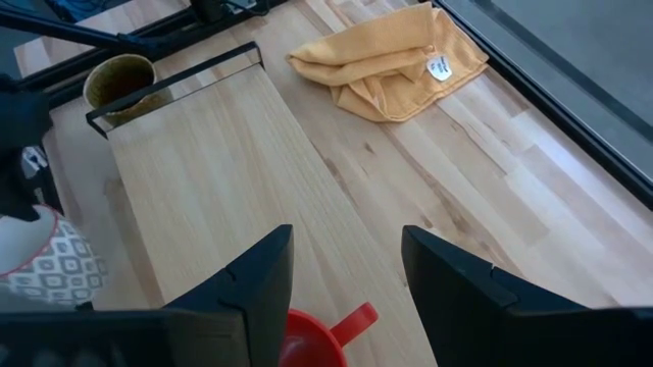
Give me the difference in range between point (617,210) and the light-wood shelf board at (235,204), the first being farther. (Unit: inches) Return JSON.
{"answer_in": 5.2}

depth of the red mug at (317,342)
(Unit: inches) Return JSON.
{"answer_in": 8.5}

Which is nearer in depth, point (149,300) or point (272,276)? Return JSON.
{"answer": "point (272,276)"}

